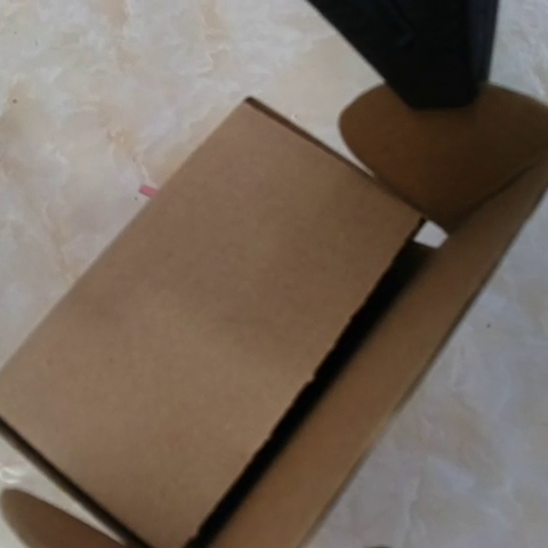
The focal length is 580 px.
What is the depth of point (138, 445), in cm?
12.3
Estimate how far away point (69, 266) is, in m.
0.251
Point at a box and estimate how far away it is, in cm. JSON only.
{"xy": [214, 379], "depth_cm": 12.9}
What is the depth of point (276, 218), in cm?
14.3
